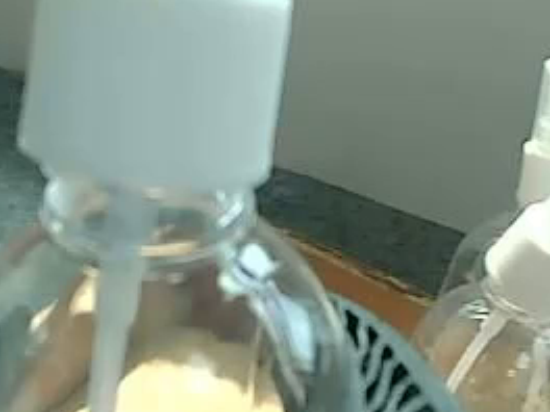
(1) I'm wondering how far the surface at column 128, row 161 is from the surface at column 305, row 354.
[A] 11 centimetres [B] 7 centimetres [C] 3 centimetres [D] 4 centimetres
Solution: [C] 3 centimetres
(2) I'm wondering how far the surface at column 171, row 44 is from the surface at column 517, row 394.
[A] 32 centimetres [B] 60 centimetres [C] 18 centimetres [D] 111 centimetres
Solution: [C] 18 centimetres
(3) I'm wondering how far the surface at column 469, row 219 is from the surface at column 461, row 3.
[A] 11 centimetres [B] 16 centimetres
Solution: [A] 11 centimetres
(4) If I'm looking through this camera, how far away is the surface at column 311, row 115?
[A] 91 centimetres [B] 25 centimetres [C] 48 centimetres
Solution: [C] 48 centimetres
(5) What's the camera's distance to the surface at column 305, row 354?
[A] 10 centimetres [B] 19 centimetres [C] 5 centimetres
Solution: [A] 10 centimetres
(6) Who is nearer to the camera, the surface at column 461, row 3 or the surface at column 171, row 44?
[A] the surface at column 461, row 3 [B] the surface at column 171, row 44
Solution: [B] the surface at column 171, row 44
